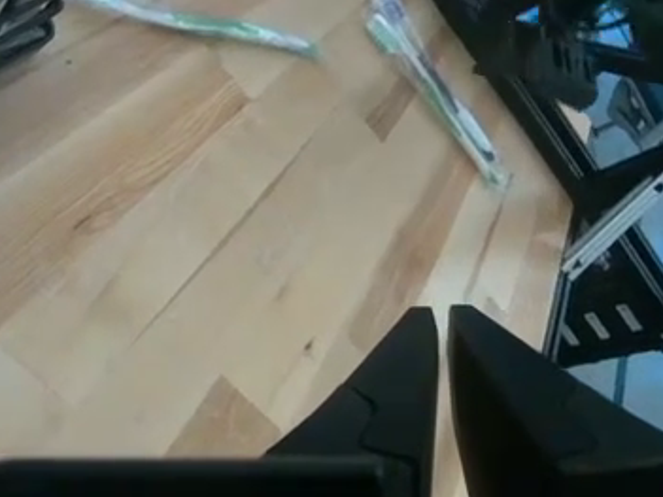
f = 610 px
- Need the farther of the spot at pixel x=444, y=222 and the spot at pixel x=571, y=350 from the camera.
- Ranking the spot at pixel x=444, y=222 and the spot at pixel x=571, y=350 by depth, the farther comes out as the spot at pixel x=571, y=350.
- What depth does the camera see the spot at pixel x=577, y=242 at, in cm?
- The distance between the lens and the spot at pixel x=577, y=242 is 61.7 cm.
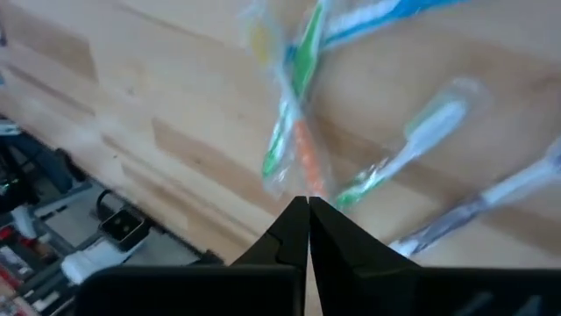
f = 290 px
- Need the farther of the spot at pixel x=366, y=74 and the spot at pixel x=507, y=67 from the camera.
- Ranking the spot at pixel x=366, y=74 and the spot at pixel x=507, y=67 by depth, the farther comes out as the spot at pixel x=366, y=74.
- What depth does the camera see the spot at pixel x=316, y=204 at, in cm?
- The distance between the lens and the spot at pixel x=316, y=204 is 9.6 cm.
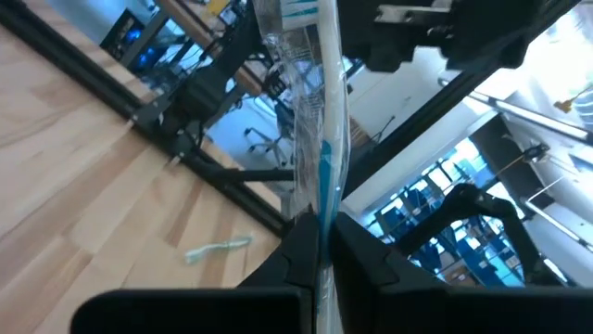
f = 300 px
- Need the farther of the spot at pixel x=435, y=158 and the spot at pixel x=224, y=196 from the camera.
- Ranking the spot at pixel x=435, y=158 and the spot at pixel x=224, y=196 by depth, the farther comes out as the spot at pixel x=435, y=158.
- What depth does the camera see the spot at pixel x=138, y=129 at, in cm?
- The distance between the lens and the spot at pixel x=138, y=129 is 58.0 cm.
